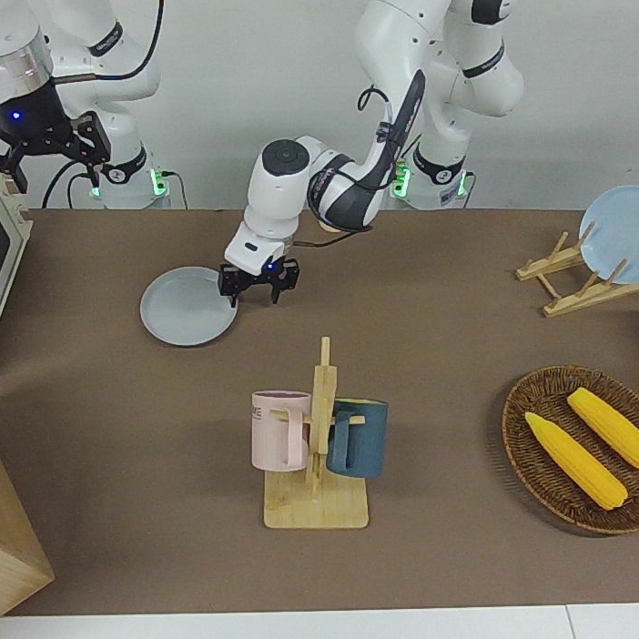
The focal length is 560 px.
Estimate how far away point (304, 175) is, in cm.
80.7
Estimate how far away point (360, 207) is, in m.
0.849
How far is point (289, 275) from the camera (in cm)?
102.0
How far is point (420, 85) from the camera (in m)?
0.823
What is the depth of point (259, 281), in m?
1.015
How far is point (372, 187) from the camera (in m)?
0.846
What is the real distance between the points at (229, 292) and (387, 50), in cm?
47.8
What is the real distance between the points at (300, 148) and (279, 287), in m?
0.302
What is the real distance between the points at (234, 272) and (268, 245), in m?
0.123
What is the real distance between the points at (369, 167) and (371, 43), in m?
0.177
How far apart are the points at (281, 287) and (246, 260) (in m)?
0.184
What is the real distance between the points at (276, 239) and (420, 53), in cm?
34.9
